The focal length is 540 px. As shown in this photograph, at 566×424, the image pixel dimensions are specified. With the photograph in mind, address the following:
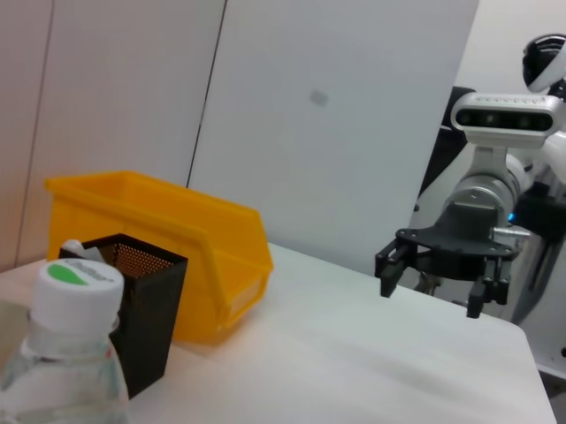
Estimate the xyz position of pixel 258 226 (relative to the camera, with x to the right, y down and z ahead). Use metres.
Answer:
(-0.021, 0.014, 0.607)

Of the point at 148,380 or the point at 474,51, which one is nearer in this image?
the point at 148,380

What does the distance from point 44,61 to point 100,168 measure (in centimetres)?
17.7

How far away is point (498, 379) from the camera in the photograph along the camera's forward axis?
0.625 meters

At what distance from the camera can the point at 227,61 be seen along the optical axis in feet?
3.007

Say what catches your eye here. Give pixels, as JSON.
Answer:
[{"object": "clear plastic green-labelled bottle", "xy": [66, 353]}]

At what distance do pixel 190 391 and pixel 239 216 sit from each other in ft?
0.707

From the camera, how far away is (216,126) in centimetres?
94.2

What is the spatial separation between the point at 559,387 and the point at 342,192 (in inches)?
63.11

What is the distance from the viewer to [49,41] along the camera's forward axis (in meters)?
0.556

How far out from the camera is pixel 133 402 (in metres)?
0.424

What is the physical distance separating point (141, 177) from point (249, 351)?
0.803ft

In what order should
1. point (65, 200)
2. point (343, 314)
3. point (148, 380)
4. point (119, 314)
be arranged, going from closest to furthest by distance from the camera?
point (119, 314)
point (148, 380)
point (65, 200)
point (343, 314)

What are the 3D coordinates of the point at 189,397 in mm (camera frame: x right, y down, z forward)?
(-72, 151, 448)

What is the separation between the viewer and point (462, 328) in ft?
2.475

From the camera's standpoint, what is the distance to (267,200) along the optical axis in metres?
0.949

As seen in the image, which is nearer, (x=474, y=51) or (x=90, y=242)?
(x=90, y=242)

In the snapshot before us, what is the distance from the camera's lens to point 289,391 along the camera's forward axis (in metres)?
0.492
